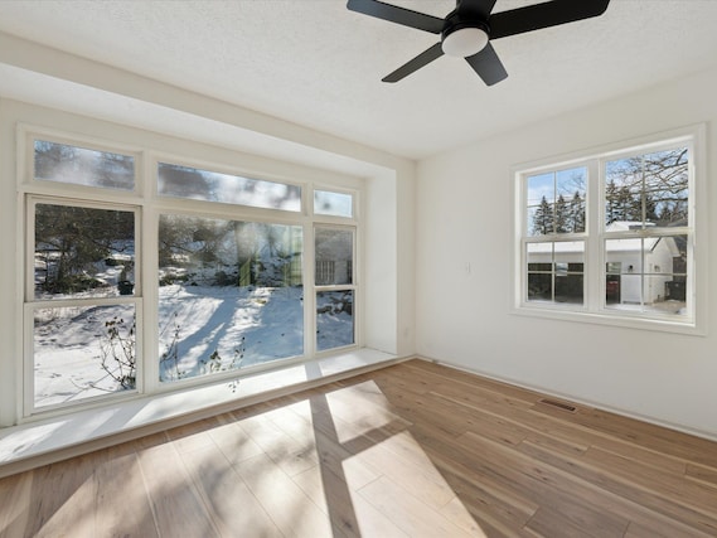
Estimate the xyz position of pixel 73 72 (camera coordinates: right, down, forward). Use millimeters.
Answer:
(-1948, -1345, 2225)

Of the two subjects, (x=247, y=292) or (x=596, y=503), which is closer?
(x=596, y=503)

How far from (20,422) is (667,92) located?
566cm

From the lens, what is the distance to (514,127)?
3.50 metres

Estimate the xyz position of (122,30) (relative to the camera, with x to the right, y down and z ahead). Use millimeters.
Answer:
(-1456, -1472, 2013)

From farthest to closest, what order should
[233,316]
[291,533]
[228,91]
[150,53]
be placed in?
[233,316], [228,91], [150,53], [291,533]

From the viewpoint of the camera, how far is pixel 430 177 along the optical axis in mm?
4424

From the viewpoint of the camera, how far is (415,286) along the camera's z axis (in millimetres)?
4637

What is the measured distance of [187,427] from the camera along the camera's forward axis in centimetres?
266

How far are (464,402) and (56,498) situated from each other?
119 inches

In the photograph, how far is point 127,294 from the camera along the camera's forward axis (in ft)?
9.66

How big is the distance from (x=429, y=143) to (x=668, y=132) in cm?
211

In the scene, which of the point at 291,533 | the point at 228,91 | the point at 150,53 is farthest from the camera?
the point at 228,91

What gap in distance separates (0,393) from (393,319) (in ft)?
12.2

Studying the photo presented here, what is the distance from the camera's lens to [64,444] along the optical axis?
222cm

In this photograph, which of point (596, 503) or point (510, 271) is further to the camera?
point (510, 271)

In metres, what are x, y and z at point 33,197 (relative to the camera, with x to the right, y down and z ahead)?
(-2.52, -0.56, 2.52)

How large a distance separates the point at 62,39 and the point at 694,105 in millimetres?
4508

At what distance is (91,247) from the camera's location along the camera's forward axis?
2.77m

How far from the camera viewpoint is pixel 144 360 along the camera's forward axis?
2.98m

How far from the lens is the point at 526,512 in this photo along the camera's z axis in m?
1.76

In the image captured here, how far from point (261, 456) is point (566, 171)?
3.76 metres

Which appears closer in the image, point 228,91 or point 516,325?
point 228,91
